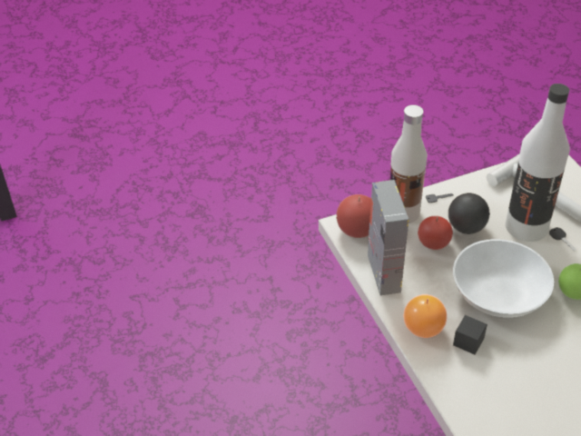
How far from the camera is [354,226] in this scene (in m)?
1.541

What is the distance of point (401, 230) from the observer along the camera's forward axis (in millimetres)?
1387

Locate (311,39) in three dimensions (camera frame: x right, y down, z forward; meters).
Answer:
(0.074, -0.618, 3.111)

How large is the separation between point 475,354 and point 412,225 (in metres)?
0.295

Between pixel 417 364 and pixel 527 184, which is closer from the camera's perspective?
pixel 417 364

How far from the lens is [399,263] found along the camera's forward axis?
144.2cm

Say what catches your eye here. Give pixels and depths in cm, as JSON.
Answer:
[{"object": "cube", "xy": [469, 334], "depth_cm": 138.3}, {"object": "key", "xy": [560, 235], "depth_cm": 157.8}]

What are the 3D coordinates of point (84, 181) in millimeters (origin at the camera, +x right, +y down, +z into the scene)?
(-598, -107, 2610)

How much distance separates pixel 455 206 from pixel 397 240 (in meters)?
0.200

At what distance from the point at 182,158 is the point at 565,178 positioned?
129.7 cm

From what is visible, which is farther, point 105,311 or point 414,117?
point 105,311

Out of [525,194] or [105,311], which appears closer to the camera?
[525,194]

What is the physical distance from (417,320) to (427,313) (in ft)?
0.060

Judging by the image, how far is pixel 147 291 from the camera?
230.7 cm

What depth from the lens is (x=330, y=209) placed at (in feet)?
8.233

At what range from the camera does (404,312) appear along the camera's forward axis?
4.650ft

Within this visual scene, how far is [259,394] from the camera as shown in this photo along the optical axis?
2077 millimetres

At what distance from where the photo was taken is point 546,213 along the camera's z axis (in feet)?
5.022
